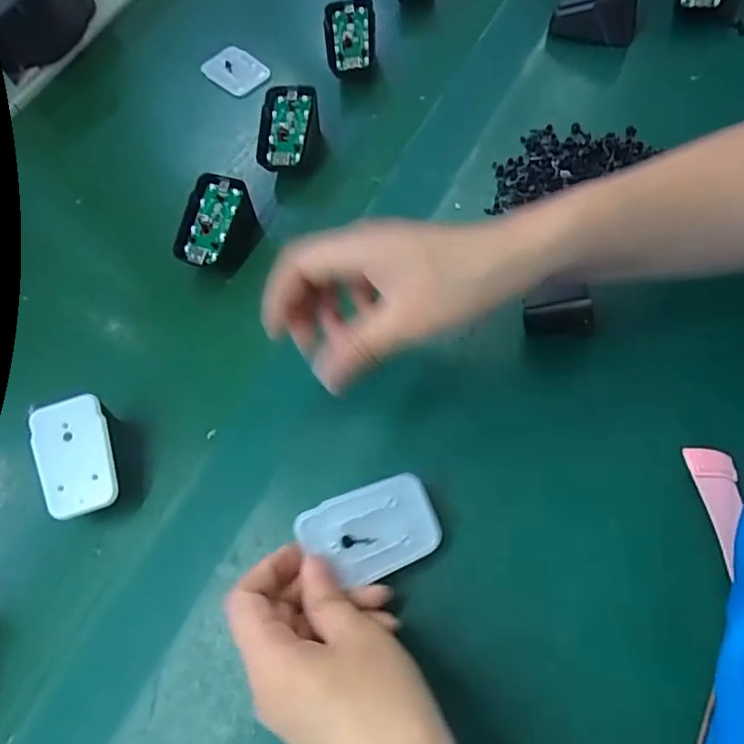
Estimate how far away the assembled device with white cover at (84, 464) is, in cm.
35.2
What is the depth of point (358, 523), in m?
0.287
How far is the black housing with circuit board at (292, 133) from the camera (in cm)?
45.5
